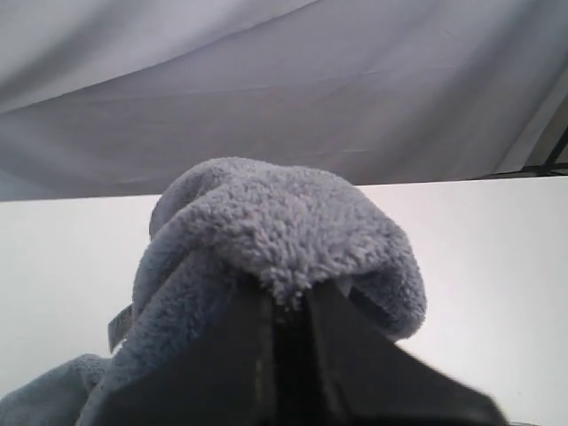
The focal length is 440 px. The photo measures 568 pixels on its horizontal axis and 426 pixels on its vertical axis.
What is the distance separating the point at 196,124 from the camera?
1173mm

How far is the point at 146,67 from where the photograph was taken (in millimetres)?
1019

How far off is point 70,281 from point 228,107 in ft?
2.443

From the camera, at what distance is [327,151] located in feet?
4.463

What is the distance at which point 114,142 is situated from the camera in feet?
3.793

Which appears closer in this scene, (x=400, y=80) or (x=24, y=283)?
(x=24, y=283)

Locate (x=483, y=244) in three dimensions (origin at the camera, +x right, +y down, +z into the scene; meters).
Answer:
(0.280, 0.071, 0.614)

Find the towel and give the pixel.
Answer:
(284, 222)

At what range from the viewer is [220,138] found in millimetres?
1225

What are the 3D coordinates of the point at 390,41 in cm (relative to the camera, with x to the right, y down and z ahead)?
(27.6, -39.0, 112.7)

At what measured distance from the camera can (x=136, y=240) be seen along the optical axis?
0.548m

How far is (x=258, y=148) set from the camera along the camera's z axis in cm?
128.9

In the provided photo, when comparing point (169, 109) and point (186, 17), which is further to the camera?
point (169, 109)

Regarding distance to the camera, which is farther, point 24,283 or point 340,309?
point 24,283

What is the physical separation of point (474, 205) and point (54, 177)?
41.14 inches

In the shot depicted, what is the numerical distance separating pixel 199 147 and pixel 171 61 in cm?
27.8

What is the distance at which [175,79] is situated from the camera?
106.0cm
